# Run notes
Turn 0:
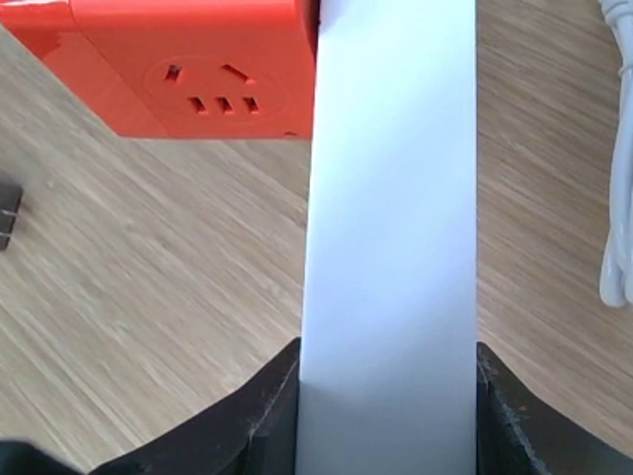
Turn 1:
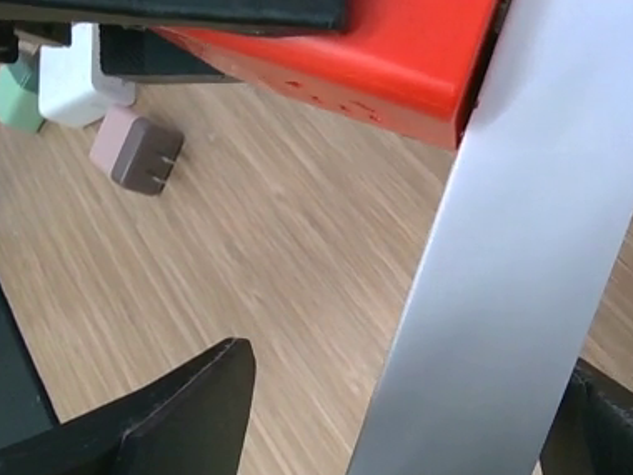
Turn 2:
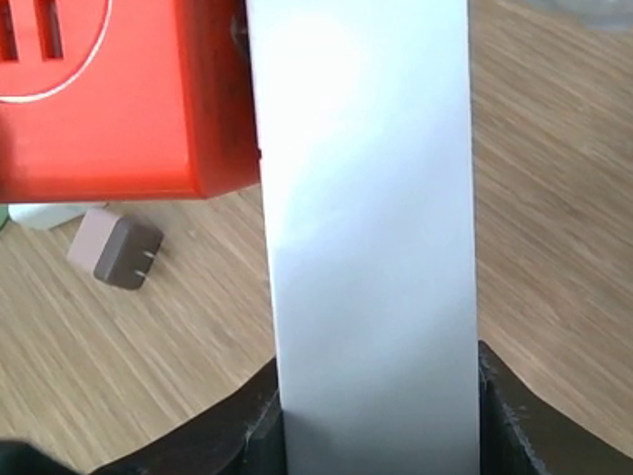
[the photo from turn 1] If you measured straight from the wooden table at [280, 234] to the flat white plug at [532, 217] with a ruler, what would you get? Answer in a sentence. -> distance from the wooden table at [280, 234] to the flat white plug at [532, 217] is roughly 24.6 cm
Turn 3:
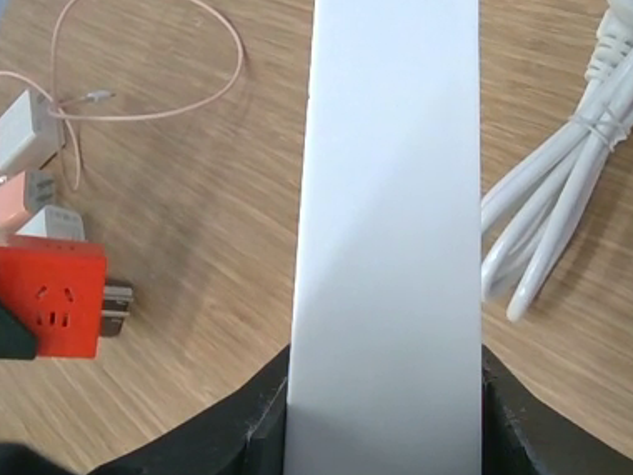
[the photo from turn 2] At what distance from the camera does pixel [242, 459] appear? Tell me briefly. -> Pixel [242, 459] has a depth from the camera of 8.1 cm.
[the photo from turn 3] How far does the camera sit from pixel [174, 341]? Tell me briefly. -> The camera sees pixel [174, 341] at a depth of 43.7 cm.
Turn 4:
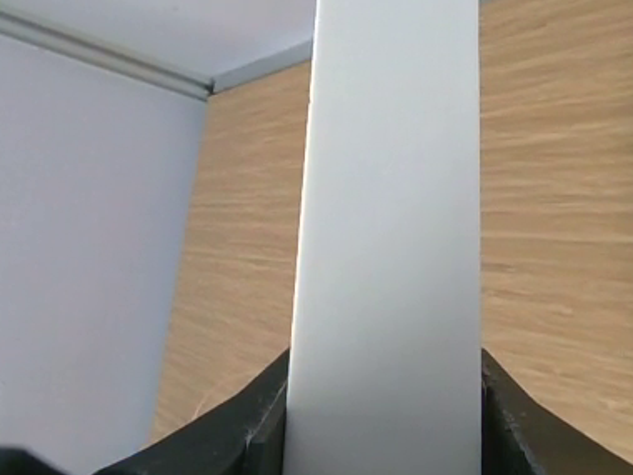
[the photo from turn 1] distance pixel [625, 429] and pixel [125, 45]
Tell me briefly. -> Straight-line distance, pixel [625, 429] to pixel [125, 45]: 14.6 cm.
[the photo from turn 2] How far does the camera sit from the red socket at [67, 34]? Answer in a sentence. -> The red socket at [67, 34] is at a depth of 9.0 cm.
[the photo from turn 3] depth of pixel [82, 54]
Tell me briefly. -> The depth of pixel [82, 54] is 60.7 cm.
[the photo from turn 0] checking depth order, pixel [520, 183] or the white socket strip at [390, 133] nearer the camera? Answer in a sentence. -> Measured from the camera, the closer of pixel [520, 183] and the white socket strip at [390, 133] is the white socket strip at [390, 133].
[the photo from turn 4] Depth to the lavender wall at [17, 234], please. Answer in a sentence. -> The lavender wall at [17, 234] appears at a camera distance of 84.8 cm.
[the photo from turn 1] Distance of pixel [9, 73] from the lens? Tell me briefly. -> Pixel [9, 73] appears at a camera distance of 48.8 cm.
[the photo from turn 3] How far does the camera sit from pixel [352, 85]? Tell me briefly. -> The camera is separated from pixel [352, 85] by 12.0 cm.
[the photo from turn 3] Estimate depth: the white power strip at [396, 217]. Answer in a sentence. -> Judging by eye, the white power strip at [396, 217] is 11.1 cm from the camera.
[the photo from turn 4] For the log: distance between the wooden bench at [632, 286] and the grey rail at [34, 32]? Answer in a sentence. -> The straight-line distance between the wooden bench at [632, 286] and the grey rail at [34, 32] is 75.8 cm.
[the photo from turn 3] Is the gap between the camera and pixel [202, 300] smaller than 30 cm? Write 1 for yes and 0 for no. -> 0
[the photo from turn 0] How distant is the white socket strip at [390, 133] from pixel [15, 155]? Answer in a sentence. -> Taking depth into account, pixel [15, 155] and the white socket strip at [390, 133] are 35.1 cm apart.
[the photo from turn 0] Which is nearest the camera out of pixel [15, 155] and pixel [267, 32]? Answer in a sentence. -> Checking pixel [15, 155] against pixel [267, 32], the one with less depth is pixel [267, 32].
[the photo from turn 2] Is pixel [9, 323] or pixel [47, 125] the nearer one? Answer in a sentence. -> Of pixel [47, 125] and pixel [9, 323], the one nearer the lens is pixel [47, 125].
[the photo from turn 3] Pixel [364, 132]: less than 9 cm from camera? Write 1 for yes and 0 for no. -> 0
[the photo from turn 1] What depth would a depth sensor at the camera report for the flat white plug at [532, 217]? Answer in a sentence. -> Looking through the camera, the flat white plug at [532, 217] is about 10.3 cm away.
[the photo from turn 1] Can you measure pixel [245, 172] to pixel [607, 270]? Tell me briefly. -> The distance from pixel [245, 172] to pixel [607, 270] is 28.2 cm.
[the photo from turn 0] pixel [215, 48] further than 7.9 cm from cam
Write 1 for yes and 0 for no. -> 1
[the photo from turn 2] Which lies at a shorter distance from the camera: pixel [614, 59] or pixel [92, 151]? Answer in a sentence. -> Of pixel [92, 151] and pixel [614, 59], the one nearer the lens is pixel [92, 151].
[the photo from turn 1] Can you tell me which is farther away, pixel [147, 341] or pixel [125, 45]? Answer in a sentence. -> From the camera's viewpoint, the farther of pixel [147, 341] and pixel [125, 45] is pixel [147, 341].
